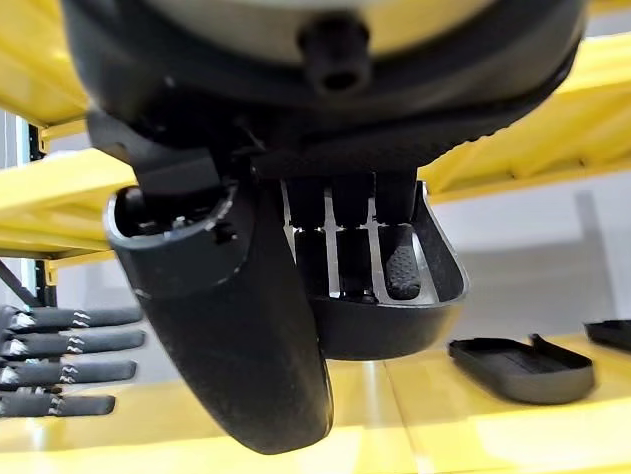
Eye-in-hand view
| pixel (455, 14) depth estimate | 45mm |
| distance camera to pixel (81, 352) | 228mm |
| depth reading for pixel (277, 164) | 68mm |
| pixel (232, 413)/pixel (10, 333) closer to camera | pixel (232, 413) |
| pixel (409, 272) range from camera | 117mm |
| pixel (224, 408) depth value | 69mm |
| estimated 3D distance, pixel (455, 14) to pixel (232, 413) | 89mm |
